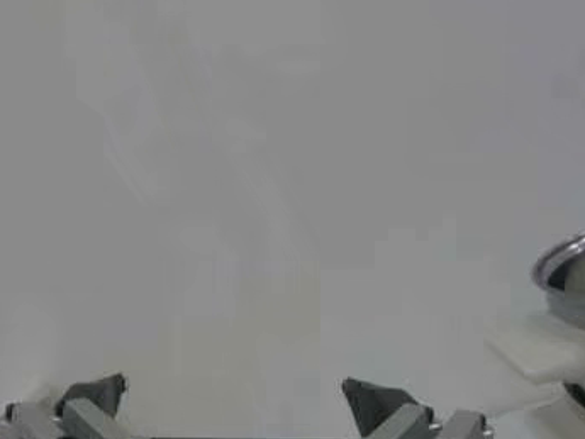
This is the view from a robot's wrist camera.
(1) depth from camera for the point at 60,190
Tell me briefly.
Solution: 67 centimetres from the camera.
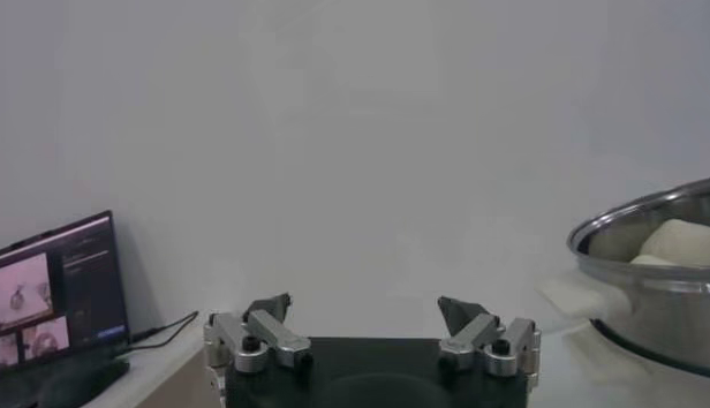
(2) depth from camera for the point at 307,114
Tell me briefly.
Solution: 68 centimetres from the camera.
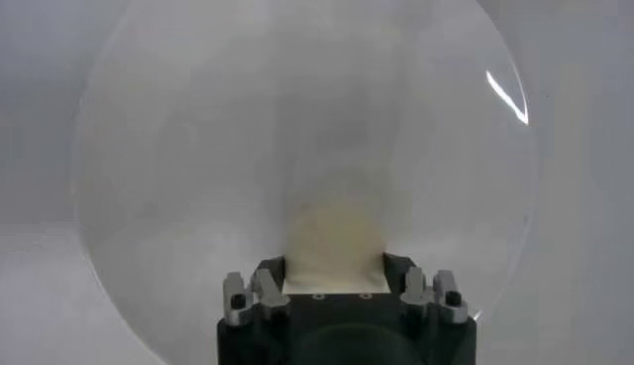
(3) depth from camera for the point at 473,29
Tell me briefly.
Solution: 23 centimetres from the camera.
